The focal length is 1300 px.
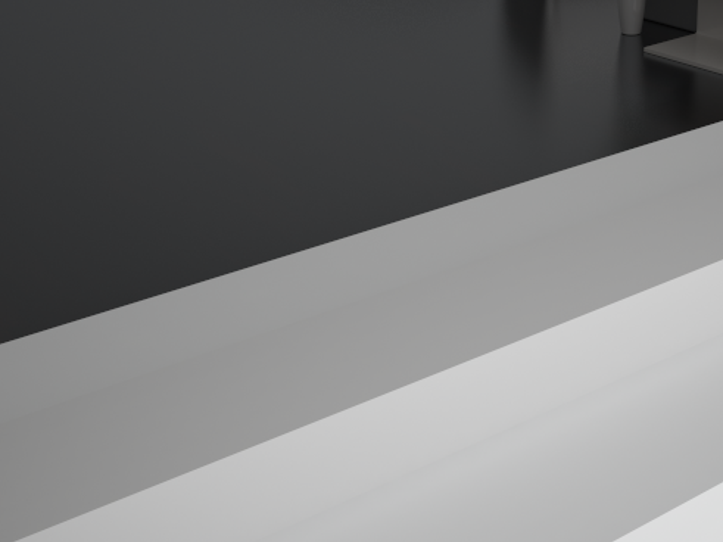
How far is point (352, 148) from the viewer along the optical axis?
12.4 ft

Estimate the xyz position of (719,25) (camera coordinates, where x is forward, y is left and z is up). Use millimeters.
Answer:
(4566, -1300, 880)

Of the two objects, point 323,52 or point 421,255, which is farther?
point 323,52

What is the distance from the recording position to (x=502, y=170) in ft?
11.7

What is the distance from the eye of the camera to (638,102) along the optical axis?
13.3ft

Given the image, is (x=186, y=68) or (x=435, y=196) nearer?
(x=435, y=196)

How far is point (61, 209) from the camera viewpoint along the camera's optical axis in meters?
3.48

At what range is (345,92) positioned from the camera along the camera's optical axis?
4.26 meters

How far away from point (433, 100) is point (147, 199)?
42.2 inches

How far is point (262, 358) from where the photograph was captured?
2.72ft

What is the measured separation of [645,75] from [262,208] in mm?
1565

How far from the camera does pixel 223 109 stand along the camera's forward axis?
416 cm

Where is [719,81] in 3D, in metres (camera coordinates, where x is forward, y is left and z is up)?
(4.19, -1.19, 0.62)

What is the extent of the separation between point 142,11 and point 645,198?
175 inches

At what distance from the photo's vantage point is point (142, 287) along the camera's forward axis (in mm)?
3046

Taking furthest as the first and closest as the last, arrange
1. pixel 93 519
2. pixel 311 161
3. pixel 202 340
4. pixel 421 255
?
pixel 311 161
pixel 421 255
pixel 202 340
pixel 93 519

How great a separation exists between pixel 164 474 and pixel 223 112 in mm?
3474

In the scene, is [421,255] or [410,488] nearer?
[410,488]

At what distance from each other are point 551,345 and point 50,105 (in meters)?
3.65

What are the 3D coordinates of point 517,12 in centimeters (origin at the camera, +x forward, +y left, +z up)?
(510, -62, 103)

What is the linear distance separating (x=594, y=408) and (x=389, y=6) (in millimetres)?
4547

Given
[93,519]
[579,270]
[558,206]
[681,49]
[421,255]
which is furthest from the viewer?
[681,49]

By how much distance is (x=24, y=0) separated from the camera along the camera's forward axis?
5.58 meters
